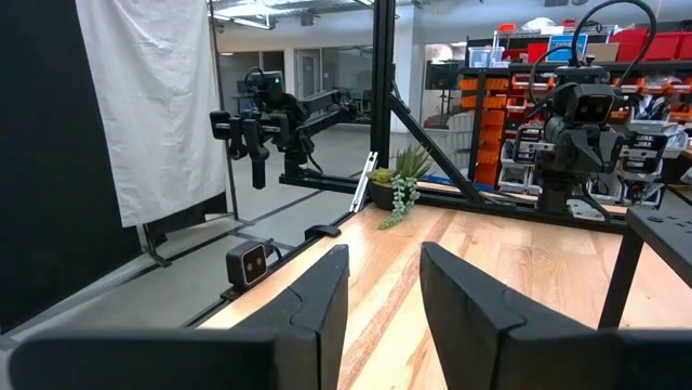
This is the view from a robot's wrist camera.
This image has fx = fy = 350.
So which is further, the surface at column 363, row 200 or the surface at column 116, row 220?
the surface at column 116, row 220
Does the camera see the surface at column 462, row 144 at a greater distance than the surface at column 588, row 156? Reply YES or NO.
YES
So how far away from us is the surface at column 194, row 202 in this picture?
roughly 2.28 m
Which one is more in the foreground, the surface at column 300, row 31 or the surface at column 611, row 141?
the surface at column 611, row 141
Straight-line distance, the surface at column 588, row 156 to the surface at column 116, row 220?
roughly 2.12 m
